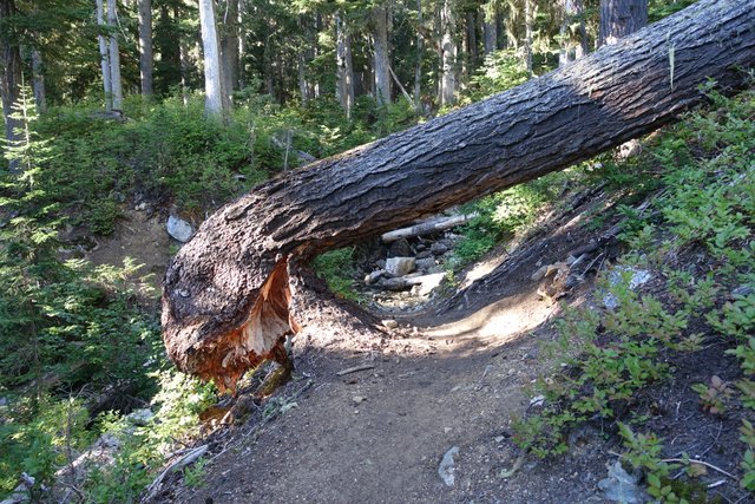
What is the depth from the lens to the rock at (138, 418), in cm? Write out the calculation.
Edge pixels: (127, 420), (153, 413)
Real span across the view ~ 31.7 cm
Span in pixels = sqrt((153 - 127)**2 + (420 - 413)**2) = 27 px
Focal length ~ 490 px
Distance = focal length * real span / span in pixels = 490 * 31.7 / 27 = 575.3 cm
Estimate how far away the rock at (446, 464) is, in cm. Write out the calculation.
Edge pixels: (452, 446), (447, 486)
Real span across the view ~ 24.2 cm
Span in pixels = sqrt((452 - 447)**2 + (486 - 446)**2) = 40 px
Distance = focal length * real span / span in pixels = 490 * 24.2 / 40 = 296.4 cm
